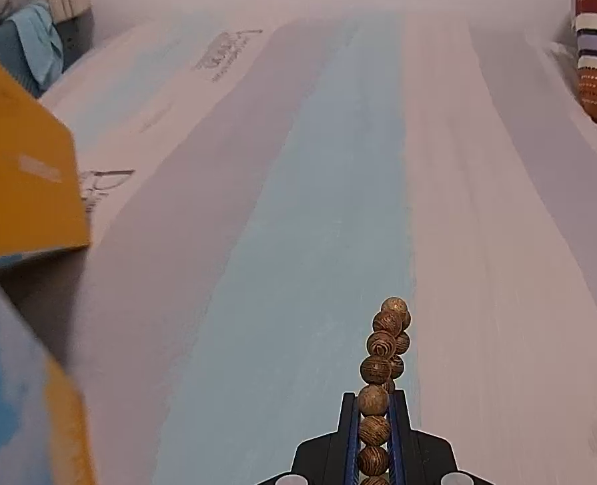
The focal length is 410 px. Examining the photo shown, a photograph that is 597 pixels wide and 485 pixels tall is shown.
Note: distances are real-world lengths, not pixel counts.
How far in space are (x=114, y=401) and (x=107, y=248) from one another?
0.170m

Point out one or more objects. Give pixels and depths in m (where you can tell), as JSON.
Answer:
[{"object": "bed", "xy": [508, 205], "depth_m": 0.370}, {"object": "bead bracelet", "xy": [379, 406]}]

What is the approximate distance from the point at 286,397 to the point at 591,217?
0.362 m

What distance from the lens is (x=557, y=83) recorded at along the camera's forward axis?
670mm

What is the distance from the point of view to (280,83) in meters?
0.662

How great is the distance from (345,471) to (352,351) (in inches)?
7.04

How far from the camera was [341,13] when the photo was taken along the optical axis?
95.1 cm

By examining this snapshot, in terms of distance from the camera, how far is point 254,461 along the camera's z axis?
0.198m

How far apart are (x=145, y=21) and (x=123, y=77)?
1.262ft

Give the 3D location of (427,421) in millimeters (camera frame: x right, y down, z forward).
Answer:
(71, 100, 206)

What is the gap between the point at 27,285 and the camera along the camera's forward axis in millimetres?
331

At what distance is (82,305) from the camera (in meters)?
0.304

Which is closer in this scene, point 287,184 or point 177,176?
point 287,184

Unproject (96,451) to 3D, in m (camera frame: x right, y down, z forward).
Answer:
(-0.131, 0.119, 0.206)

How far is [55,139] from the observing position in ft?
0.992

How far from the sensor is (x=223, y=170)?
44.8 cm

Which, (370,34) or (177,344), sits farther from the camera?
(370,34)

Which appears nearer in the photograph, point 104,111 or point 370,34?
point 104,111
